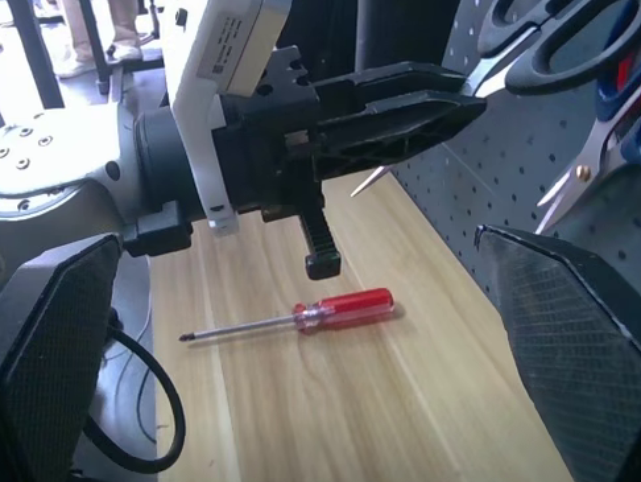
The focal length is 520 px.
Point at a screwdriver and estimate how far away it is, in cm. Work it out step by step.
Pixel: (346, 309)
Opposite edges: (191, 341), (394, 301)
Apparent span = √((394 − 191)² + (341 − 301)²) = 207 px
Actual span ≈ 17.6 cm
Distance = focal length × actual span ÷ apparent span = 520 × 17.6 ÷ 207 = 44.2 cm
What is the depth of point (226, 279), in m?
0.505
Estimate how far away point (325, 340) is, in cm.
43.4
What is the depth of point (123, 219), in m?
0.206
